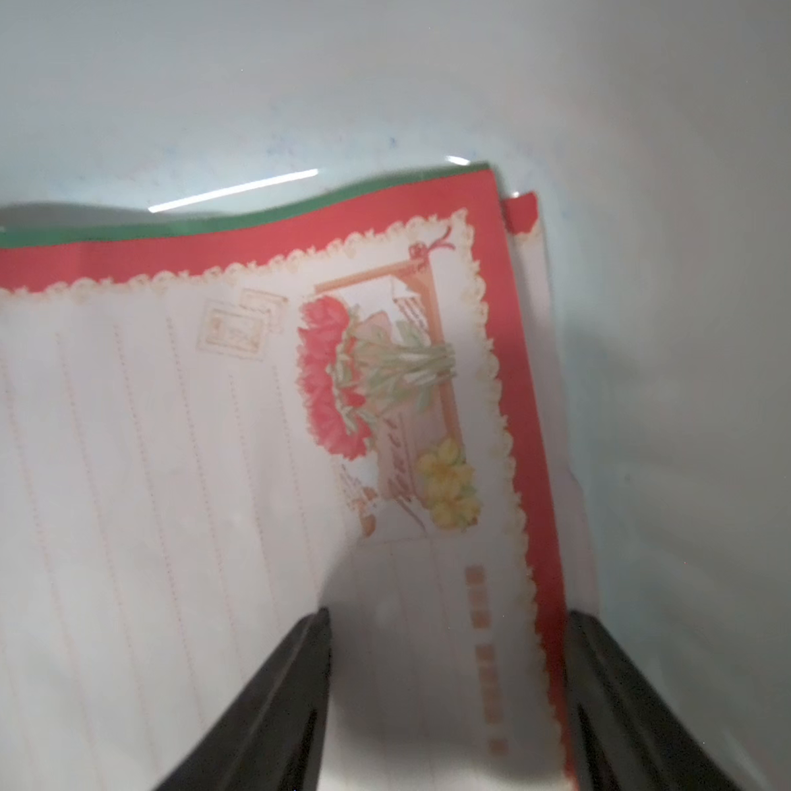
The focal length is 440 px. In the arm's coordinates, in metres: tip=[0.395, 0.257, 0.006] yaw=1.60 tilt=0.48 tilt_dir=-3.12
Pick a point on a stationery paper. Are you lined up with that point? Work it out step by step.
Stationery paper: at (196, 430)
Spot straight below the gripper: (455, 641)
Gap right in the picture: about -0.052 m
Gap up in the picture: about 0.042 m
Picture right, in the arm's axes = (cos(yaw), sin(yaw)) = (cos(1.60), sin(1.60)) = (-0.029, 1.000)
Picture up, in the arm's axes = (-sin(yaw), cos(yaw)) = (-1.000, -0.029)
Move = gap right * picture right + gap up * picture up = -0.052 * (-0.029, 1.000) + 0.042 * (-1.000, -0.029) = (-0.040, -0.053) m
New position = tip + move = (0.395, 0.257) + (-0.040, -0.053) = (0.355, 0.204) m
Distance to move = sqrt((-0.040)^2 + (-0.053)^2) = 0.066 m
Lined up (within 0.02 m)? 0.066 >= 0.02, so no
